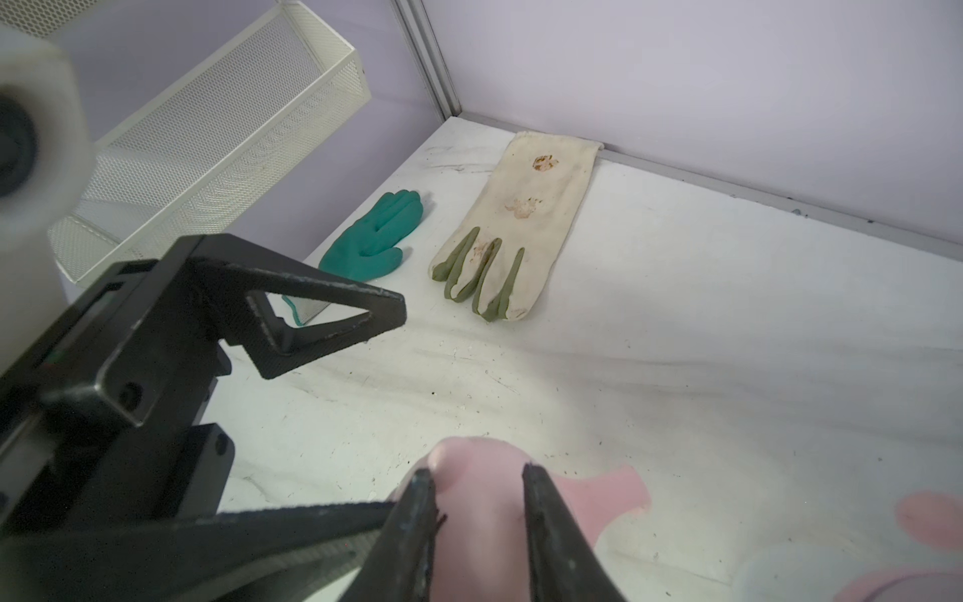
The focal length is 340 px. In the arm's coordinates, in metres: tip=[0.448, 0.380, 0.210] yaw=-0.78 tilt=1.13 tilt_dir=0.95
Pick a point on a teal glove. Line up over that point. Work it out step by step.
Teal glove: at (362, 256)
Where the gripper would land: (484, 490)
Gap right in the picture: about -0.218 m
Gap up in the picture: about 0.290 m
Picture right, in the arm's axes = (cos(yaw), sin(yaw)) = (cos(-0.78), sin(-0.78)) = (0.711, -0.703)
Picture up, in the arm's axes = (-sin(yaw), cos(yaw)) = (0.703, 0.711)
Move = gap right * picture right + gap up * picture up = -0.218 * (0.711, -0.703) + 0.290 * (0.703, 0.711) = (0.049, 0.359) m
Goal = tip + move = (0.448, 0.380) + (0.049, 0.359) = (0.497, 0.739) m
Distance to move = sqrt(0.049^2 + 0.359^2) = 0.362 m
Lined up before the move (within 0.02 m)? 0.362 >= 0.02, so no
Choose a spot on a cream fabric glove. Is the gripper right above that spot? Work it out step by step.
Cream fabric glove: at (493, 262)
Where the gripper would land: (484, 490)
Gap right in the picture: about -0.039 m (as if seen from straight overhead; perspective puts the point's pixel right of the landing spot)
Gap up in the picture: about 0.234 m
Picture right, in the arm's axes = (cos(yaw), sin(yaw)) = (cos(-0.78), sin(-0.78)) = (0.711, -0.703)
Picture up, in the arm's axes = (-sin(yaw), cos(yaw)) = (0.703, 0.711)
Move = gap right * picture right + gap up * picture up = -0.039 * (0.711, -0.703) + 0.234 * (0.703, 0.711) = (0.137, 0.194) m
Goal = tip + move = (0.448, 0.380) + (0.137, 0.194) = (0.585, 0.574) m
Distance to move = sqrt(0.137^2 + 0.194^2) = 0.237 m
Lined up (within 0.02 m)? 0.237 >= 0.02, so no
